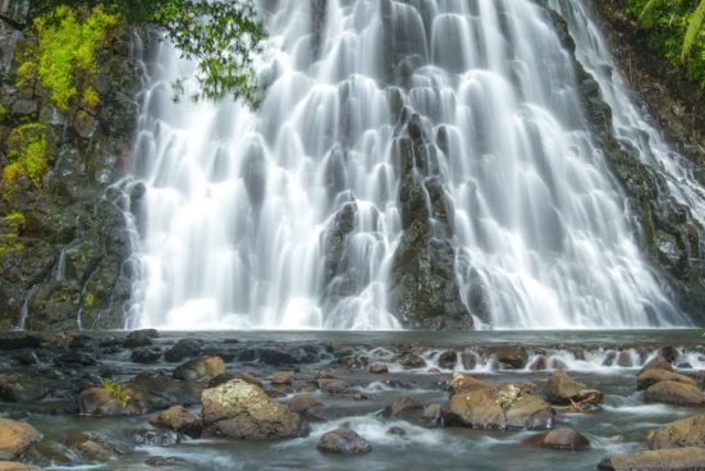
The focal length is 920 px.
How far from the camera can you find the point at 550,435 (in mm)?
10068

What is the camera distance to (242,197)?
76.1 ft

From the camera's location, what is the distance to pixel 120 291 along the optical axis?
21.1 meters

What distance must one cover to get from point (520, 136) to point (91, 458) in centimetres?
1768

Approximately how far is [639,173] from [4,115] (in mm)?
16816

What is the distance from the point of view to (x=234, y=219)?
2276 cm

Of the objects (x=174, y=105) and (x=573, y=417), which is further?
(x=174, y=105)

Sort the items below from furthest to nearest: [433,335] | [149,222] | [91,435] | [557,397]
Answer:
[149,222] > [433,335] > [557,397] > [91,435]

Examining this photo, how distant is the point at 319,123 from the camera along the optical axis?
2452 cm

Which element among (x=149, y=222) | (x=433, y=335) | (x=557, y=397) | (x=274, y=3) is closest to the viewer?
(x=557, y=397)

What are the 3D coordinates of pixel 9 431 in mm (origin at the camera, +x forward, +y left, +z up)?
(9542, 3374, -1929)

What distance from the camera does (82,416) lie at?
11.4 metres

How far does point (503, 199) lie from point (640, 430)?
42.5ft

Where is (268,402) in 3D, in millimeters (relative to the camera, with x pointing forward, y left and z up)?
(10803, 953, -1903)

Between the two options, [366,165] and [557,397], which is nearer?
[557,397]

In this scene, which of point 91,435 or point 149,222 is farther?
point 149,222

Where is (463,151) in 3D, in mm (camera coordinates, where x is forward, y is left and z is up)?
(24057, -2936, 2207)

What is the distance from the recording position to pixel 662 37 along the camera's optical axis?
31390 millimetres

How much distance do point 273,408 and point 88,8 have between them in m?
6.06

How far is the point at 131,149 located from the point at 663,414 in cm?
1635

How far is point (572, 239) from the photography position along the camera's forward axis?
22.9 m

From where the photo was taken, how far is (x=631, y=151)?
2588 centimetres

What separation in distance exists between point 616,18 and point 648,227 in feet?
39.3
